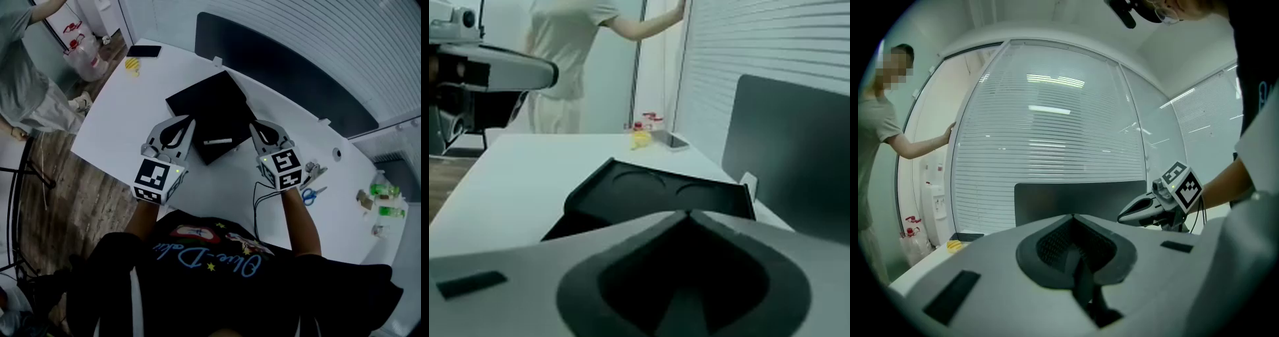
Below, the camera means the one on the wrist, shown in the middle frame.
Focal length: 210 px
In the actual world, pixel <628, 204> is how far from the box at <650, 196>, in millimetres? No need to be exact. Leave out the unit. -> 36
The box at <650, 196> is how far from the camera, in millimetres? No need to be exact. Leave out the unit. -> 314
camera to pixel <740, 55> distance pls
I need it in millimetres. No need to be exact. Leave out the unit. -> 414
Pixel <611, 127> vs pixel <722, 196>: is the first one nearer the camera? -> No.
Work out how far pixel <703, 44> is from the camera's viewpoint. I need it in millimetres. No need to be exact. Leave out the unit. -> 564
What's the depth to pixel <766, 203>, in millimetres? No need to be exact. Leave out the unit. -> 364
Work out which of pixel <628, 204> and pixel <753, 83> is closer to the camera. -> pixel <628, 204>
